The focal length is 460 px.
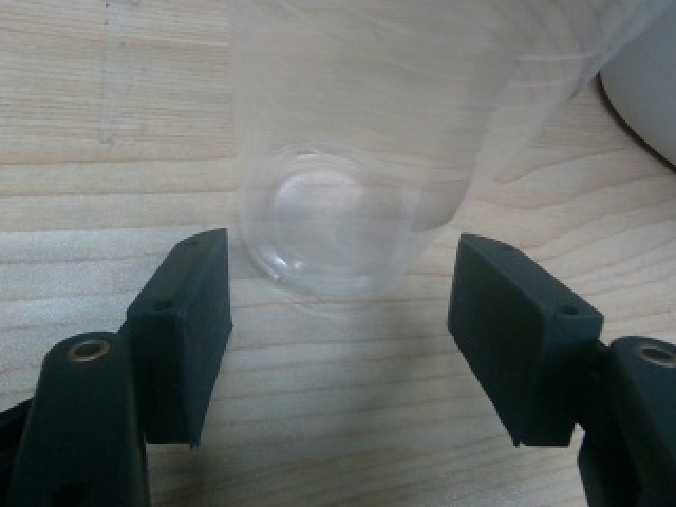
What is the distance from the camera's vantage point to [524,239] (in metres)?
0.14

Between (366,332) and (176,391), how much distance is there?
0.188 ft

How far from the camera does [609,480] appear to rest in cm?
6.8

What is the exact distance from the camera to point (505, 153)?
0.16 meters

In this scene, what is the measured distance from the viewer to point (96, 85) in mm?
135

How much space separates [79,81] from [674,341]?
0.622 feet

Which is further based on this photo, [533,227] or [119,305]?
[533,227]

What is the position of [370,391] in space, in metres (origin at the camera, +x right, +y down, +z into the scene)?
(0.007, 0.032, 0.107)

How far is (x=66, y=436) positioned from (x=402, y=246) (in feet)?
0.32

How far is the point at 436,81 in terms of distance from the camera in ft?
0.55

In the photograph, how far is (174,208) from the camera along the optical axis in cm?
11.9

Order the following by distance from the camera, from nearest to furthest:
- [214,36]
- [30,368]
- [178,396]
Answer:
[178,396]
[30,368]
[214,36]

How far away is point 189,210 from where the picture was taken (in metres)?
0.12

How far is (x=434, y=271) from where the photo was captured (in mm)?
129

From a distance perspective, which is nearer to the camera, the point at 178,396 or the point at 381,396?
the point at 178,396

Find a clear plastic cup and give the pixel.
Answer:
(334, 191)

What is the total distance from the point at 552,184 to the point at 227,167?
0.11m

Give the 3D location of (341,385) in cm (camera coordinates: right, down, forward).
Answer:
(0.0, 3.1, 10.6)
